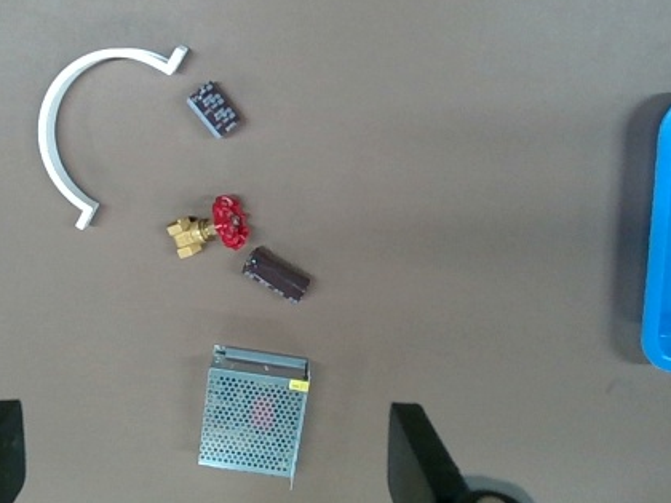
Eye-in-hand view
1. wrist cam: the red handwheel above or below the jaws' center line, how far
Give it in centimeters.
up: 1.9 cm
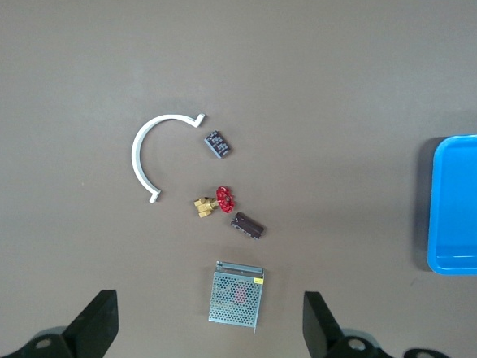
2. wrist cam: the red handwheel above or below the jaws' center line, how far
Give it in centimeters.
up: 0.2 cm
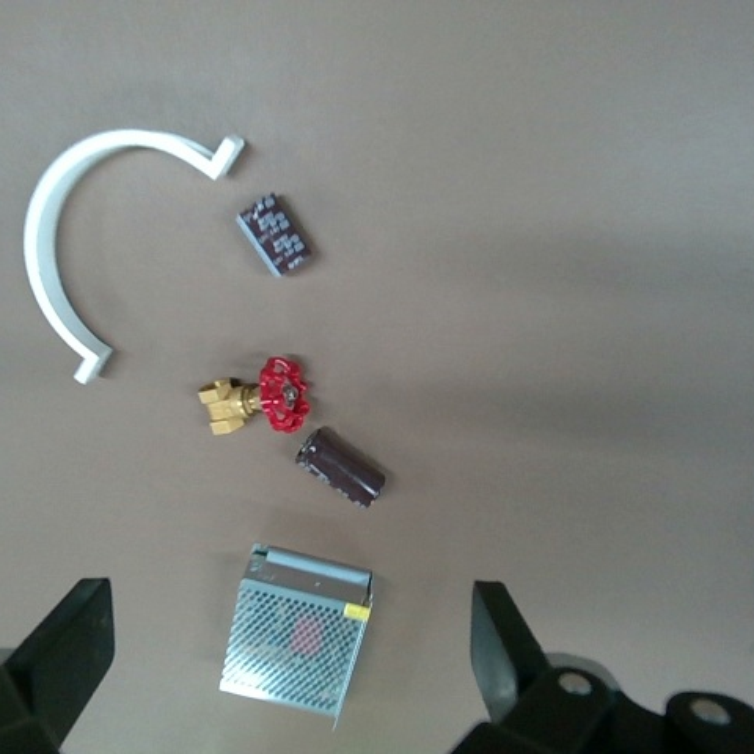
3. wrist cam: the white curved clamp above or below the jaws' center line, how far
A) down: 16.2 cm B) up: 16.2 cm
B
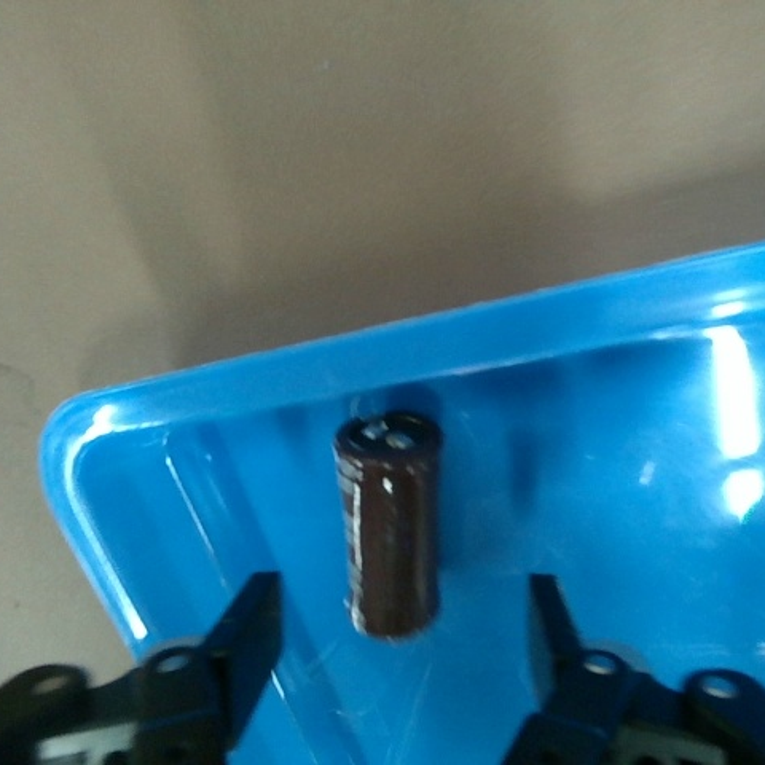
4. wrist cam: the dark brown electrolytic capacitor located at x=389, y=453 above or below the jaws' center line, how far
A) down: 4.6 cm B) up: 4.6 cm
B
